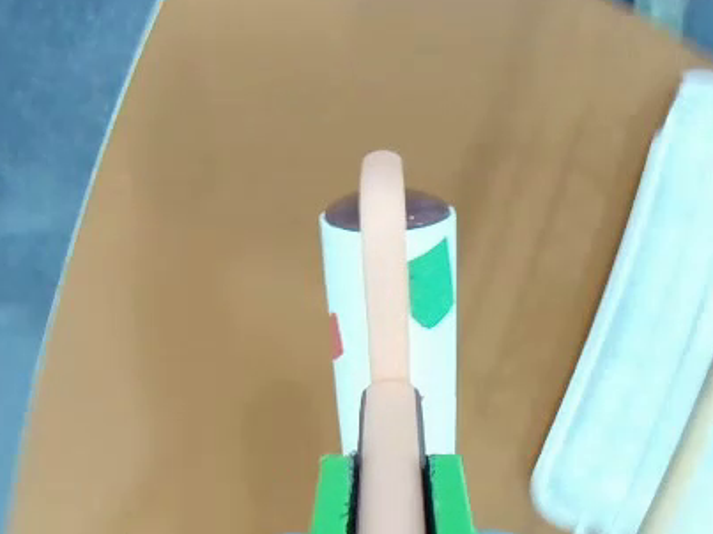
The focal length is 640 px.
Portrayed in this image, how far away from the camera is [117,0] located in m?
1.113

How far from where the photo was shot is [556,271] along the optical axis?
401 millimetres

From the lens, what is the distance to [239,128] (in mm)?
384

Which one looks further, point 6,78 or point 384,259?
point 6,78

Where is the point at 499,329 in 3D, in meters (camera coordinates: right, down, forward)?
(0.091, 0.040, 0.401)

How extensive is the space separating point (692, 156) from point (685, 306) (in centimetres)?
10.6

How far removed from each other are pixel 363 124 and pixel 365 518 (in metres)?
0.303

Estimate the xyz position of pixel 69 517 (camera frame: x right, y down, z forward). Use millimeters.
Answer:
(-202, 170, 392)

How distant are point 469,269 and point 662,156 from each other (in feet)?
0.507

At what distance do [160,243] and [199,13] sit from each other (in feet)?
0.483

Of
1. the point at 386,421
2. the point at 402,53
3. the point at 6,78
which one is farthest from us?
the point at 6,78

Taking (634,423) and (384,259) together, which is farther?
(634,423)

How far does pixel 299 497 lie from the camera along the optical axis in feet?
1.315

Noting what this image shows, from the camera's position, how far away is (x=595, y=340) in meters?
0.400

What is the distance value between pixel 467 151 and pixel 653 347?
0.610ft

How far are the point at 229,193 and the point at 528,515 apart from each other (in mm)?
294

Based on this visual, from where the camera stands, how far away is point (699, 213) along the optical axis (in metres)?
0.403

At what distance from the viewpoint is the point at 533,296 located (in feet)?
1.315

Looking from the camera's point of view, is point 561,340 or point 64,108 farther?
point 64,108

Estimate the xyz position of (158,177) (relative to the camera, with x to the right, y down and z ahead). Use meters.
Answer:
(-0.123, -0.057, 0.383)

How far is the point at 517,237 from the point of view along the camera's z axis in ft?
1.305

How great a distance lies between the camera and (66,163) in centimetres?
112.8

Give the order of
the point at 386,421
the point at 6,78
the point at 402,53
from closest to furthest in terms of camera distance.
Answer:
the point at 386,421 < the point at 402,53 < the point at 6,78
